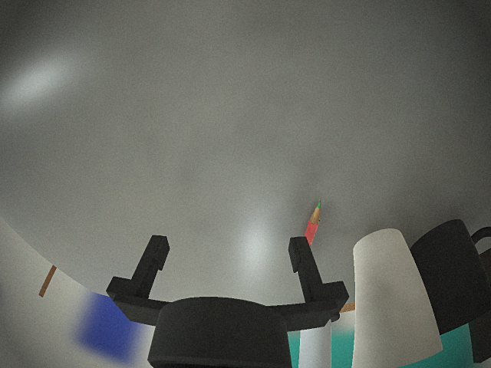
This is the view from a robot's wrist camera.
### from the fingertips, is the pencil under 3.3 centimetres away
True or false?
false

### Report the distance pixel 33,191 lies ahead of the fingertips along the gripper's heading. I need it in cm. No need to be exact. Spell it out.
six centimetres

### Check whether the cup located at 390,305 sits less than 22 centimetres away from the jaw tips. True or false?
true

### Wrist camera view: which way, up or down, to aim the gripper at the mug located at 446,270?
down

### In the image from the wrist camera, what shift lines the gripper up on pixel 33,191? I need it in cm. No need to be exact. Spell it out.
left: thirty centimetres; up: zero centimetres

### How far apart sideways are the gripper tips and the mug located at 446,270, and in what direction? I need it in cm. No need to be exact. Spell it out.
right: eighteen centimetres

